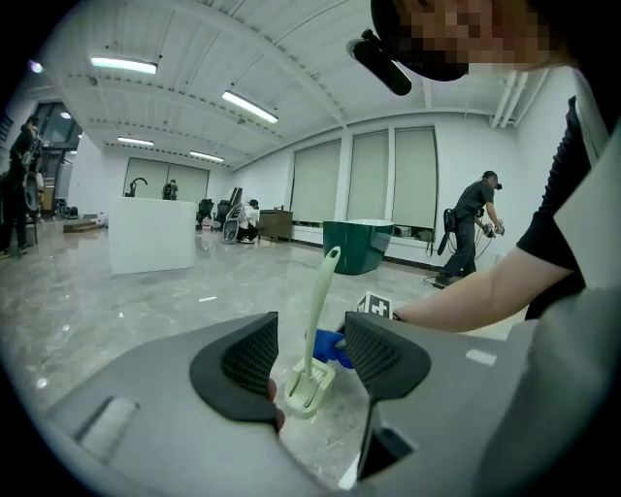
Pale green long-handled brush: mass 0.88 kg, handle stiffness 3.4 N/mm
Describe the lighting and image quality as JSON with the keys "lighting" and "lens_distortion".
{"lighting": "bright indoor ceiling lights", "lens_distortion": "strong fisheye"}
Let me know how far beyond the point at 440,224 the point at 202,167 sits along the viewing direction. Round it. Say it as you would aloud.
two hundred eighty-three centimetres
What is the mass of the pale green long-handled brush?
0.88 kg
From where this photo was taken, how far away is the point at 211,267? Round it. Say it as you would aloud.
one hundred fifteen centimetres
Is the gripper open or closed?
Open
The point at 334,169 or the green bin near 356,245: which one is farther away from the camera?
the point at 334,169
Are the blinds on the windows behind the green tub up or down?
Down
